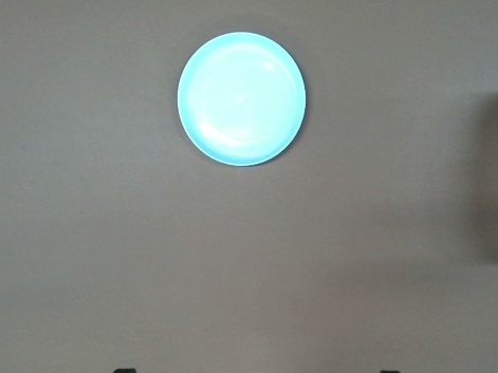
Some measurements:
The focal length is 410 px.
1. The light blue plate — how wide is it in reality in meters? No need to be exact.
0.18 m
2. Please report the distance between the lens and the light blue plate. Give it in meters. No need to be exact.
0.60 m
